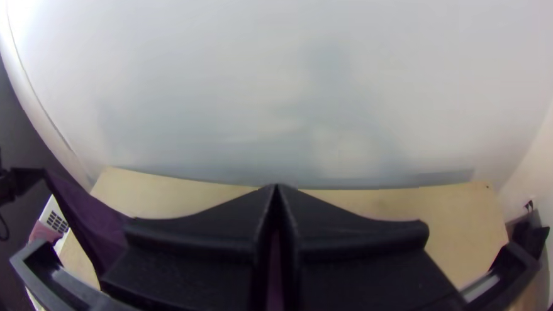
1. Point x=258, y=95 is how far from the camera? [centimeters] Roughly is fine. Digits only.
35
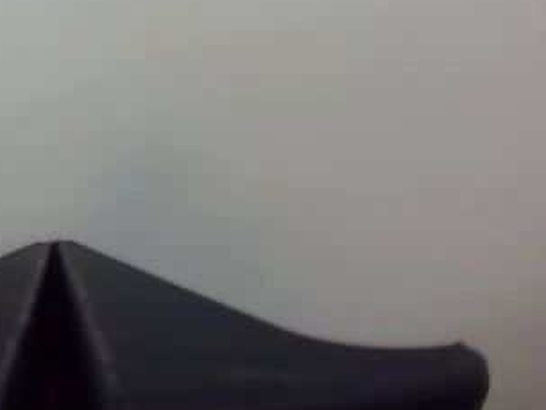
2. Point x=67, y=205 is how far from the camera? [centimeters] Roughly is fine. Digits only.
46
